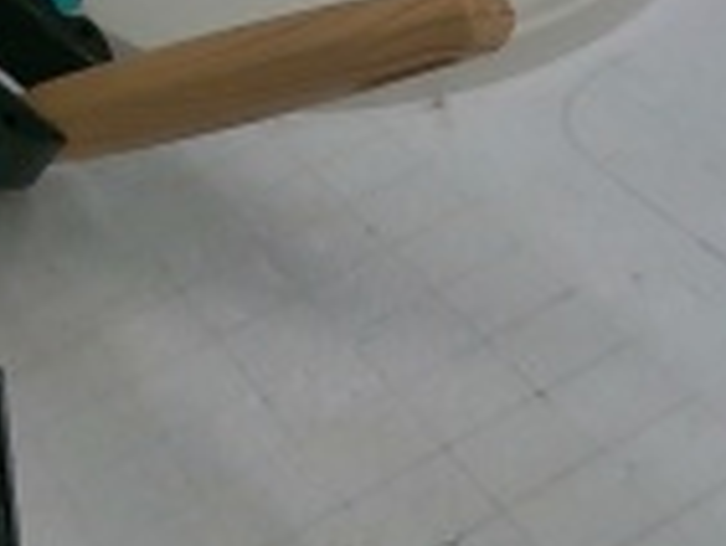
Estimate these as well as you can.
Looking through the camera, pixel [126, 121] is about 23 centimeters away.
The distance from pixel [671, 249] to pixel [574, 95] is 7 centimeters.
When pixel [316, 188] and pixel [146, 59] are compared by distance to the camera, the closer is pixel [146, 59].
